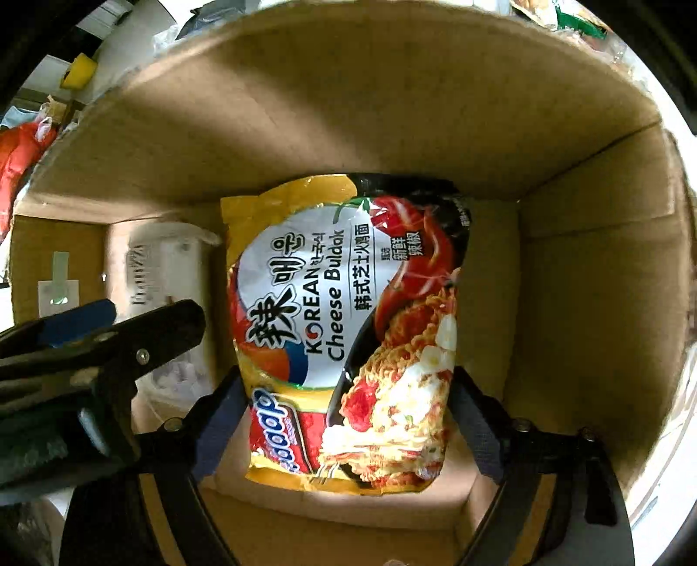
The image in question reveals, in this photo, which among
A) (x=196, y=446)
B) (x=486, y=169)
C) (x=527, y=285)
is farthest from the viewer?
(x=527, y=285)

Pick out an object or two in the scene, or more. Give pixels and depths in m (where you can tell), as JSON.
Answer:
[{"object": "noodle pack", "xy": [349, 331], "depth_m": 0.096}, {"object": "box", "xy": [588, 283]}, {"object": "biscuit pack", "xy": [166, 270], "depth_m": 0.117}]

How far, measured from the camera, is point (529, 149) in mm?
61

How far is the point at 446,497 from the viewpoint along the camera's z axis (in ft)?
0.454

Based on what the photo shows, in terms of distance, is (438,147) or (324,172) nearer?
(438,147)

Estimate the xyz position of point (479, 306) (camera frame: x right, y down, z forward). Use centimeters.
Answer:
(6.6, 0.6, 12.2)

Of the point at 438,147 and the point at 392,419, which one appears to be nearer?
the point at 438,147

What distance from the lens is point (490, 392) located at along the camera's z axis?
4.97 inches

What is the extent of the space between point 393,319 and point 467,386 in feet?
0.136

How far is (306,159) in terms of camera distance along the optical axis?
0.087 m

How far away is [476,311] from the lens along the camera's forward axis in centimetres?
12.3

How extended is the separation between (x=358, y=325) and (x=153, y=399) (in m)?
0.144

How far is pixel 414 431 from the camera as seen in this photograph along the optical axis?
9.7 centimetres

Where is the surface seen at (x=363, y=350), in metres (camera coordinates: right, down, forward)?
(0.006, 0.020, 0.096)

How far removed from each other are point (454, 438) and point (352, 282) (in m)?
0.113

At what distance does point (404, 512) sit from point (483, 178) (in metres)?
0.211

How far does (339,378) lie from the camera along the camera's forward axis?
0.097 m

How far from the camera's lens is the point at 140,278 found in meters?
0.120
